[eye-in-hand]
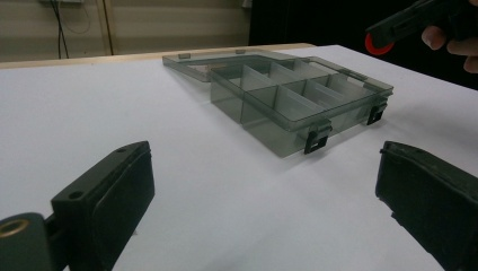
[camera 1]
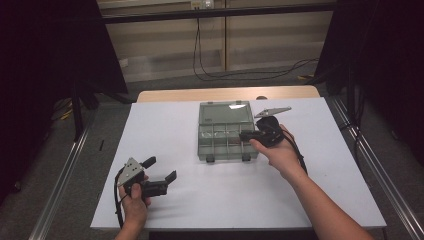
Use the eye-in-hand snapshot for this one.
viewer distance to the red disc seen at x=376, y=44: 25.5 cm.
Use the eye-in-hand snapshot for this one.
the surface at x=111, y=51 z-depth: 137.3 cm.
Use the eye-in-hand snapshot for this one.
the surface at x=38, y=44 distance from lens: 114.7 cm.
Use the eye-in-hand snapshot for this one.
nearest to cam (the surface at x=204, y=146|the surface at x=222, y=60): The surface at x=204, y=146.
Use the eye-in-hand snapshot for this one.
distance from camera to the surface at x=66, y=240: 6.0 cm.
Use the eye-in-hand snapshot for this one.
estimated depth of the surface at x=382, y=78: 46.7 cm.
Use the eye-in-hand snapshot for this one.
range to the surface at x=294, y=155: 23.4 cm.
